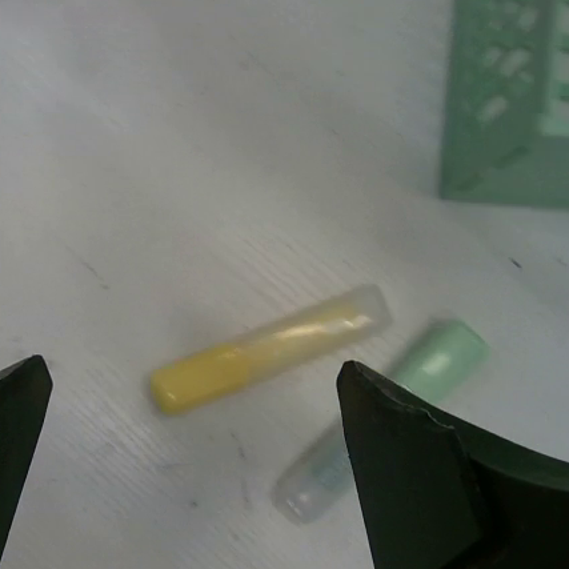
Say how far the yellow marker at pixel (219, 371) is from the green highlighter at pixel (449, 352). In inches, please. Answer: 4.4
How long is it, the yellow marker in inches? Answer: 4.7
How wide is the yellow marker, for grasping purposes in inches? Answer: 0.9
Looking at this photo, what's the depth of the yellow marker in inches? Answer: 9.5
